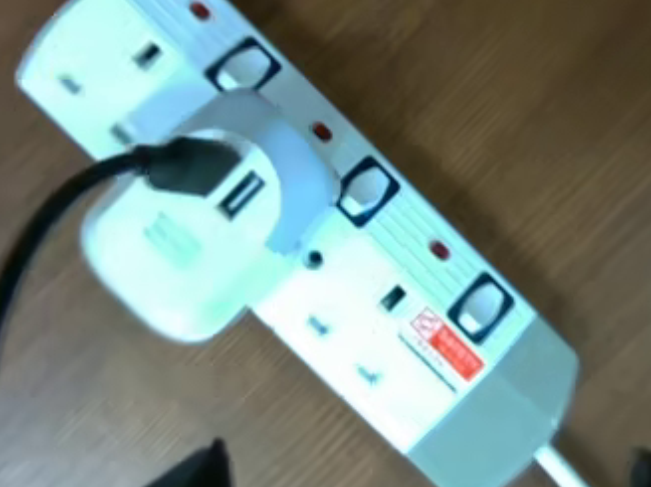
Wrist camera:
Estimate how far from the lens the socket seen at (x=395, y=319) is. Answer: Roughly 0.210 m from the viewpoint.
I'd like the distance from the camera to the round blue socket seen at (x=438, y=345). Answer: There isn't a round blue socket in this view.
